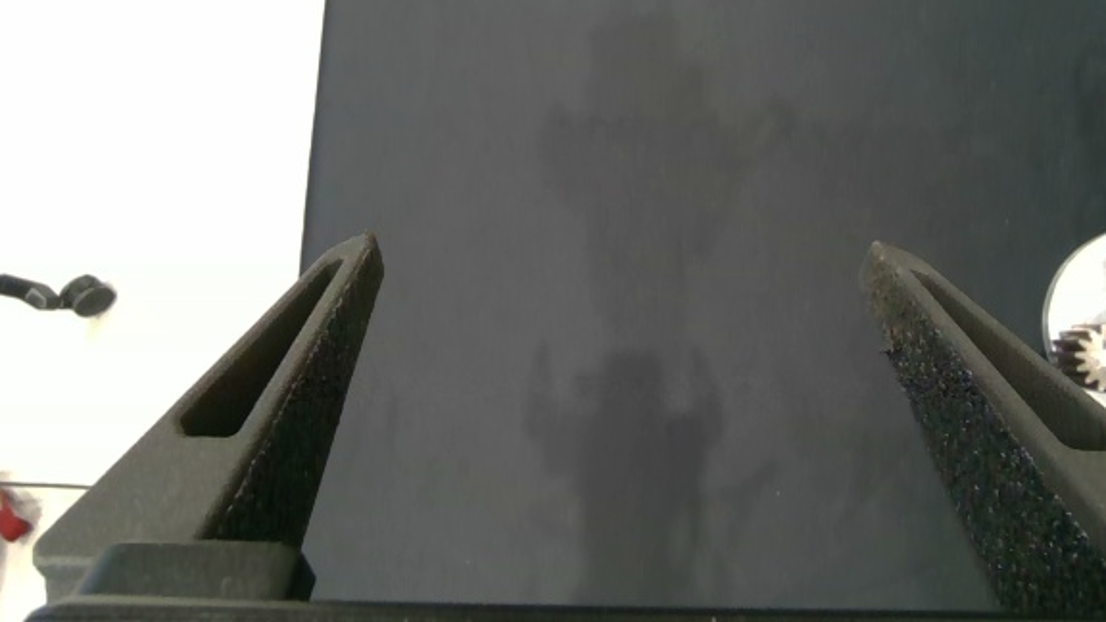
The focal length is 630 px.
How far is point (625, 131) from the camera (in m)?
0.466
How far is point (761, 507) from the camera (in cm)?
42.9
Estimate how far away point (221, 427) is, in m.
0.081
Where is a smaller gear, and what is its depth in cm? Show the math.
Position in the image: (1101, 350)
Edge pixels: (1102, 325), (1102, 390)
Size in the image = 390 - 325 = 65 px
Actual size ≈ 4.2 cm
Depth = focal length × actual size / size in the image = 630 × 4.2 / 65 = 40.7 cm
